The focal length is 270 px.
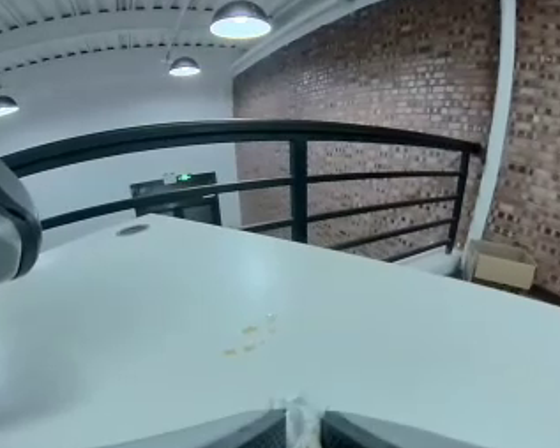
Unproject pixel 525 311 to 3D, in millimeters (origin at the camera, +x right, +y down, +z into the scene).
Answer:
(238, 74, 189)

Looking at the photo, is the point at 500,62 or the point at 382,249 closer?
the point at 500,62

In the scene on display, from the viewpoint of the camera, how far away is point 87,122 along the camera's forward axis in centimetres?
438.7

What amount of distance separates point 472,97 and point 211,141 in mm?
1968

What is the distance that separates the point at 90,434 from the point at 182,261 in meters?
0.241

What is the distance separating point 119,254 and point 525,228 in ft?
7.335

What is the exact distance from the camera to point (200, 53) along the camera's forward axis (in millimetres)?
5043

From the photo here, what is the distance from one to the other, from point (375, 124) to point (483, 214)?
1.420 metres

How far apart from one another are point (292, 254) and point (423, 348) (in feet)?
0.662

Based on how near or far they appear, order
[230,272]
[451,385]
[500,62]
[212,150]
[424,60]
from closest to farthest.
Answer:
[451,385] < [230,272] < [500,62] < [424,60] < [212,150]

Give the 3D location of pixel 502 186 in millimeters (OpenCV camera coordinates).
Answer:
(1587, -349, 1603)

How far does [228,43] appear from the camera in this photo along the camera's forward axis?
5.003 metres

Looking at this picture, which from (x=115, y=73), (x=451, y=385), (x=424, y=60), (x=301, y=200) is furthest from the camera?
(x=115, y=73)

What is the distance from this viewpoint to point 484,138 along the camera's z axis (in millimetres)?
1684

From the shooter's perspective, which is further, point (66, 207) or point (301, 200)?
point (66, 207)

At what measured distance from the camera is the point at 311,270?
295 mm

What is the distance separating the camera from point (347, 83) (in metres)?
2.845

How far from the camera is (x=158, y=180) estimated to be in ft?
17.754

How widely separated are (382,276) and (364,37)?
3.093m

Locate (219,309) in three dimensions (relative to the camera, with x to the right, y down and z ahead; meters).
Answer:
(-0.056, 0.076, 0.233)

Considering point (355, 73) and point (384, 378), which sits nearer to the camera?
point (384, 378)

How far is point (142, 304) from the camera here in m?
0.248

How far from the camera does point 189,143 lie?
2.899 ft
